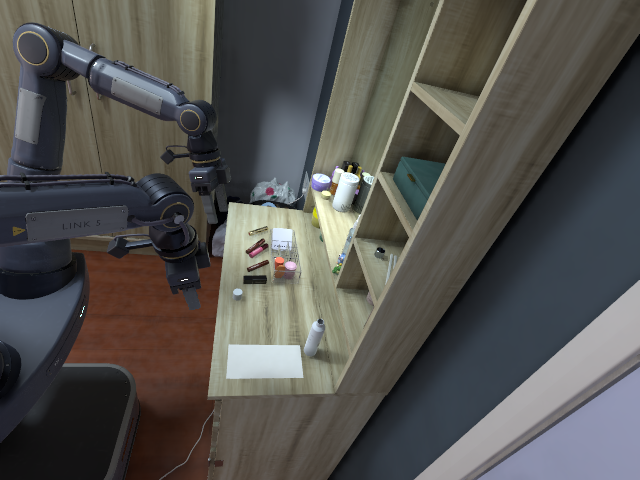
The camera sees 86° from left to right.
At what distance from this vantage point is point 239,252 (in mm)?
1179

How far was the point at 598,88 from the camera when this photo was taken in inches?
17.19

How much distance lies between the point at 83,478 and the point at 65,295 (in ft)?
1.97

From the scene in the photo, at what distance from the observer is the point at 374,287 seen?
70.7cm

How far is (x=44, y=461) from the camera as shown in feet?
3.36

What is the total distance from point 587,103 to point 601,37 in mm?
79

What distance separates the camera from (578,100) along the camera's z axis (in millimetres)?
443

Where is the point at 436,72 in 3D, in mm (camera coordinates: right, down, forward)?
(205, -294, 607)

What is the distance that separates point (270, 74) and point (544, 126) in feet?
6.08

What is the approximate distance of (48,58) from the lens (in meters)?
0.67

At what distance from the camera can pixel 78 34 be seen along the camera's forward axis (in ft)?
4.39

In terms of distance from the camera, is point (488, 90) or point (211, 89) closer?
point (488, 90)

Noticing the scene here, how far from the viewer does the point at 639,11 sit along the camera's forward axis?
384mm

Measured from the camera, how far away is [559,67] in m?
0.41

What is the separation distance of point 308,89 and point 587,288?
6.438 feet

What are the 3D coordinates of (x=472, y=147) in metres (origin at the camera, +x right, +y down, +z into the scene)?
(0.206, -0.125, 0.466)

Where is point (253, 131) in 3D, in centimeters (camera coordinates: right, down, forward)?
(-42.7, -69.7, 221.8)

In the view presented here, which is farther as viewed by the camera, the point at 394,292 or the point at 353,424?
the point at 353,424

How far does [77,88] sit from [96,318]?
1.05 metres

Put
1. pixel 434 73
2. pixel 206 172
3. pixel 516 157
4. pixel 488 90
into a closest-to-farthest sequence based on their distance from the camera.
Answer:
pixel 488 90 < pixel 516 157 < pixel 434 73 < pixel 206 172

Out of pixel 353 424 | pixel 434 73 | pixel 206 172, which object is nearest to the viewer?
pixel 434 73

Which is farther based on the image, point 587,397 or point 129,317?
point 129,317

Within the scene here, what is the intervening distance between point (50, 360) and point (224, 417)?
1.328ft
